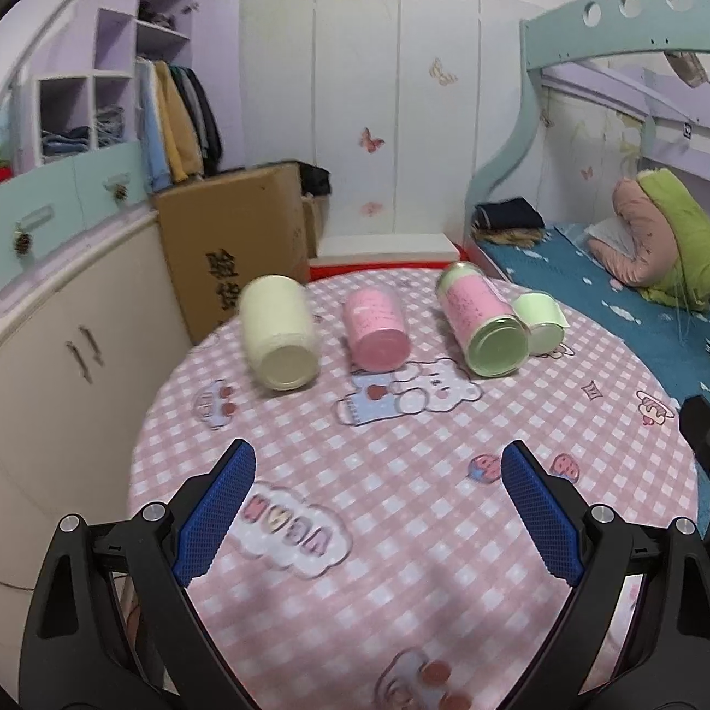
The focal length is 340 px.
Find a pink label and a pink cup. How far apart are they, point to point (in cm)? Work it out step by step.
Pink label: pixel (473, 299), depth ≈ 31.7 cm
Pink cup: pixel (379, 343), depth ≈ 31.0 cm
Gap in the image plane ≈ 10.2 cm
Depth gap = 31.7 − 31.0 = 0.7 cm
Distance = √(gap in the image plane² + depth gap²) = √(10.2² + 0.7²) = 10.2 cm
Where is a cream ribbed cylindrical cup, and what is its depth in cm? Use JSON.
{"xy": [279, 336], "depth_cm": 27.4}
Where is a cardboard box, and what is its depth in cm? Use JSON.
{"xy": [315, 205], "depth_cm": 135.3}
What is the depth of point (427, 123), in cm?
132.3
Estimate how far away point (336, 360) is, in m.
0.347
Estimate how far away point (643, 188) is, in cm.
101.9
